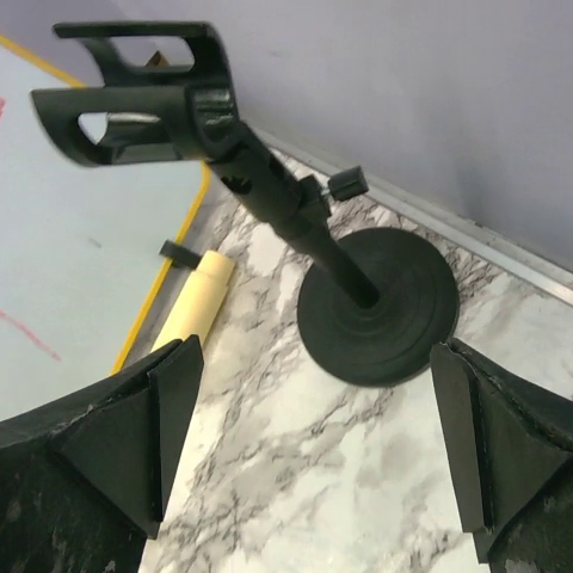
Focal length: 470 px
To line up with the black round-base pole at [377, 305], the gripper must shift right.
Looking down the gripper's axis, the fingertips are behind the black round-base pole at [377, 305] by 111 millimeters.
